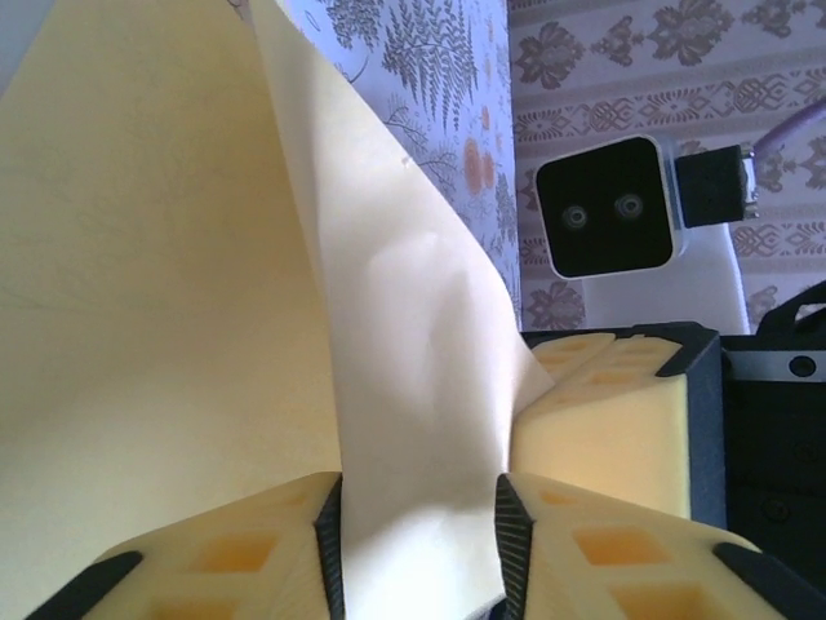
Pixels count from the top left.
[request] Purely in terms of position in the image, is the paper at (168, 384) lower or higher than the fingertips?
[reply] higher
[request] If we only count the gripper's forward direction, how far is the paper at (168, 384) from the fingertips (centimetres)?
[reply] 3.7
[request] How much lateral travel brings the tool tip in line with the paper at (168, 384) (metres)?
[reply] left 0.066
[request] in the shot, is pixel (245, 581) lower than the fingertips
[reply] yes
